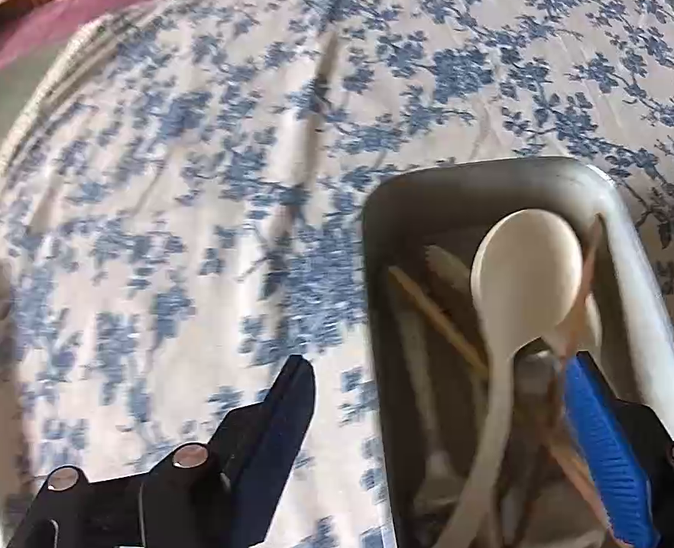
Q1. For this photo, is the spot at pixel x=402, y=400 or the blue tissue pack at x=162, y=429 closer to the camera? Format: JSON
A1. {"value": null}

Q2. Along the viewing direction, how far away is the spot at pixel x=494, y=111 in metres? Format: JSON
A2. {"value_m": 0.302}

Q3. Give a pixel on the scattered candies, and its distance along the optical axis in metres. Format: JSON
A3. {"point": null, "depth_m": null}

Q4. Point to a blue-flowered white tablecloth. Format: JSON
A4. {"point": [213, 182]}

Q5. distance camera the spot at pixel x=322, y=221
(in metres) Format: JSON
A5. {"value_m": 0.281}

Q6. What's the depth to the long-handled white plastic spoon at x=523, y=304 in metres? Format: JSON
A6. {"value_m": 0.199}

